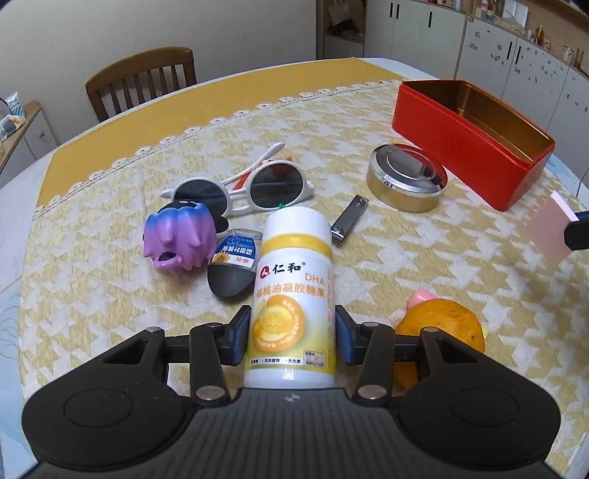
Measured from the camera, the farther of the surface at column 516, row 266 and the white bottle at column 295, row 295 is the surface at column 516, row 266.
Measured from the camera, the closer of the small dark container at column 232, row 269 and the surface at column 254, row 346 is the surface at column 254, row 346.
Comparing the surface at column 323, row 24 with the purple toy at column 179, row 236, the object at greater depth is the surface at column 323, row 24.
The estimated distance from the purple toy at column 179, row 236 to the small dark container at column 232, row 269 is 4.0 centimeters.
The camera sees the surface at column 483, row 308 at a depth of 16.5 centimeters.
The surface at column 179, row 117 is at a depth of 34.7 centimeters.
